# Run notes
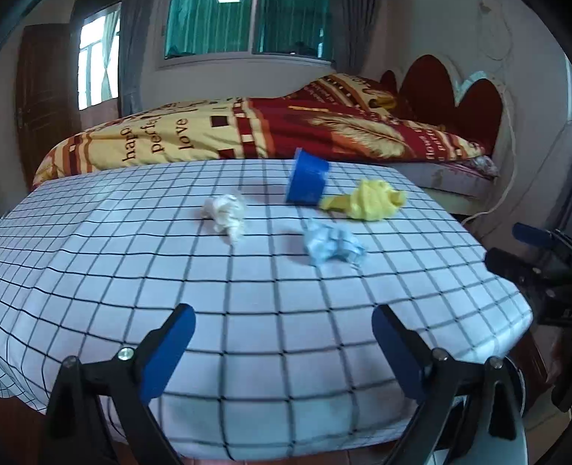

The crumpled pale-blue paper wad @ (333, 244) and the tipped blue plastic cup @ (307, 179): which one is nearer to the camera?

the crumpled pale-blue paper wad

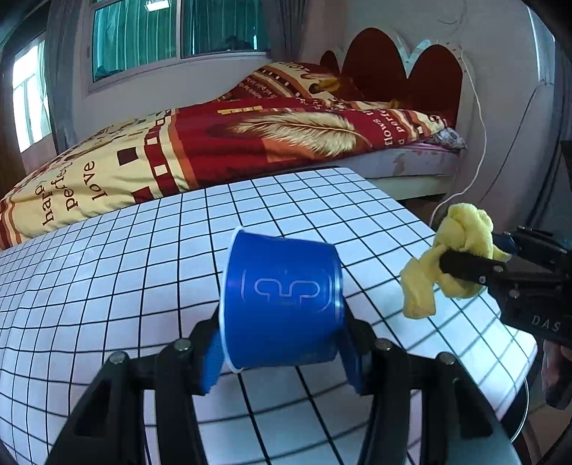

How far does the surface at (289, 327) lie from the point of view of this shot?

3.5 in

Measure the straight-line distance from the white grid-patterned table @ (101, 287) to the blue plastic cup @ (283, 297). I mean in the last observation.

10.5 in

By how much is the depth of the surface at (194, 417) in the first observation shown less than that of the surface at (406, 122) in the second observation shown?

19.7 in

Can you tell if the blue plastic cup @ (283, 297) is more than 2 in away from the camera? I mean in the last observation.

yes

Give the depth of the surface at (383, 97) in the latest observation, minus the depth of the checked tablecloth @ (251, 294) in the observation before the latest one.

33.6 in

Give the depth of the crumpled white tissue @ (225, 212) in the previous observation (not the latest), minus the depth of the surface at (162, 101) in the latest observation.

-44.4 in

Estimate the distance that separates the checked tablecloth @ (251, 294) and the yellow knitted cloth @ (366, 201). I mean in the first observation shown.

7.8 in

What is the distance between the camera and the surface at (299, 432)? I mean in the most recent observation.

4.5 in

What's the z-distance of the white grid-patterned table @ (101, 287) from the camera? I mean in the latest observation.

8.4 in

